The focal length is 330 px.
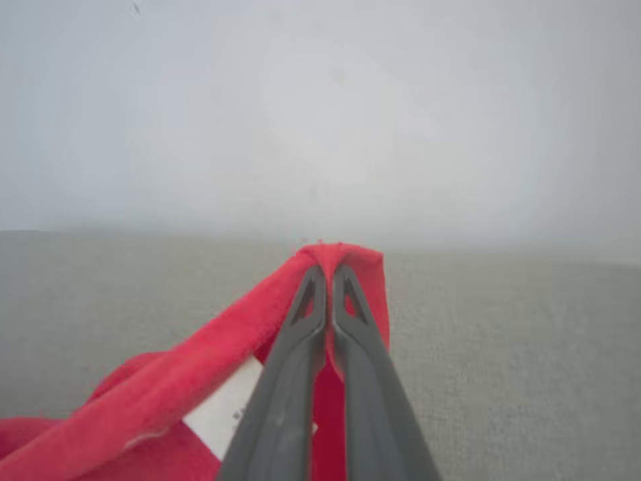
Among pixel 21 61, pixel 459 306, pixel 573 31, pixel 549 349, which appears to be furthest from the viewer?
pixel 21 61

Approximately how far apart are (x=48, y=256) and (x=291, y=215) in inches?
13.57

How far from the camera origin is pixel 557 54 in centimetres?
32.7

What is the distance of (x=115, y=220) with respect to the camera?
2.092 ft

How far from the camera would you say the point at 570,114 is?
0.351m

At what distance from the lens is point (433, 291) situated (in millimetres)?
306

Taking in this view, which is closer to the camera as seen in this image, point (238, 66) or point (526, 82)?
point (526, 82)

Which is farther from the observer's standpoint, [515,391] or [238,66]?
[238,66]

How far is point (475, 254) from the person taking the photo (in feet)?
1.563

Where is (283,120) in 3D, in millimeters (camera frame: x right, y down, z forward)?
(-48, -158, 446)

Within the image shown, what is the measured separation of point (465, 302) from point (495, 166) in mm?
208

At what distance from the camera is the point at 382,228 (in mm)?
495

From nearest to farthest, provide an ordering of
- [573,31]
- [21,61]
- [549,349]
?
[549,349]
[573,31]
[21,61]

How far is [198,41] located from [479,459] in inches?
20.05

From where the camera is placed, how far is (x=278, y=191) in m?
0.510

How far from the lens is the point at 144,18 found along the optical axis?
0.420m

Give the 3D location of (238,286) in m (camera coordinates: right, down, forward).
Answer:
(-0.088, 0.049, 0.350)

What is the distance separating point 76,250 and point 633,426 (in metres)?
0.624

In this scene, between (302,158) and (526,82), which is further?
(302,158)

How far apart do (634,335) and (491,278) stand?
0.120 meters

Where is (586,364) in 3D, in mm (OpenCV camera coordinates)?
(199, 92, 221)

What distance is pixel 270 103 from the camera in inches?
17.23

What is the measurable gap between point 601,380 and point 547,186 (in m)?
0.268
